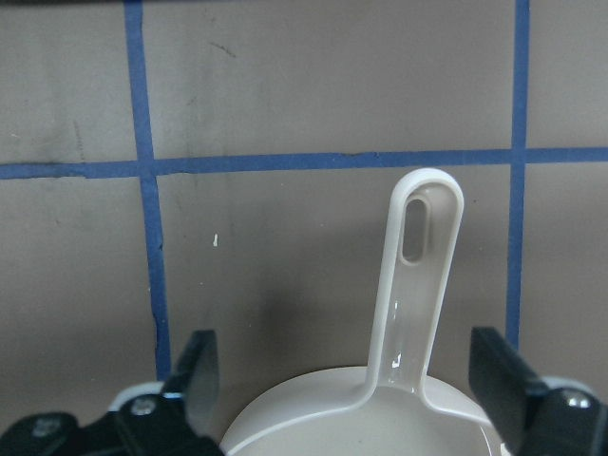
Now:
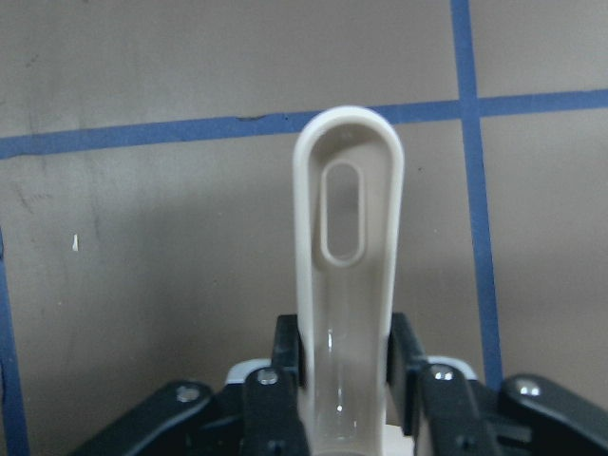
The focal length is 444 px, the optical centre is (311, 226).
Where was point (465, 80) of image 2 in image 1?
[518, 134]
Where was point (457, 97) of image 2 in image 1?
[509, 147]
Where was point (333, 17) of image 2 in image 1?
[421, 79]
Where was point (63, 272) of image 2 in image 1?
[205, 261]
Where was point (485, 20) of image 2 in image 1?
[539, 87]
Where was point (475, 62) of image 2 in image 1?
[527, 120]
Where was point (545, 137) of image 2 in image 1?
[574, 182]
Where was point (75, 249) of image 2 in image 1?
[215, 245]
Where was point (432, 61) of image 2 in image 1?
[494, 117]
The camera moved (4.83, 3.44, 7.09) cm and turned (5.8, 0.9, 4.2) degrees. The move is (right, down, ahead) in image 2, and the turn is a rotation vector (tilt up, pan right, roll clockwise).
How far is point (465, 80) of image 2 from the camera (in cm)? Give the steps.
Same point in image 1: (518, 134)
Lens distortion: small
With the camera's turn undone = (518, 134) rotated by (-5.8, -0.9, -4.2) degrees = (501, 166)
Disparity in y = 166 - 80 = 86 px
Pixels from centre = 166 - 226 = -60 px
Depth = (focal length * move down - pixels from centre * move ahead) / disparity = (444 * 3.44 - (-60) * 7.09) / 86 = (1527.36 - (-425.4)) / 86 = 1952.76 / 86 = 22.7 cm
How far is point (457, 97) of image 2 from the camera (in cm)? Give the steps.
Same point in image 1: (509, 147)
Lens distortion: small
With the camera's turn undone = (509, 147) rotated by (-5.8, -0.9, -4.2) degrees = (493, 179)
Disparity in y = 179 - 97 = 82 px
Pixels from centre = 179 - 226 = -47 px
Depth = (focal length * move down - pixels from centre * move ahead) / disparity = (444 * 3.44 - (-47) * 7.09) / 82 = (1527.36 - (-333.23)) / 82 = 1860.59 / 82 = 22.7 cm
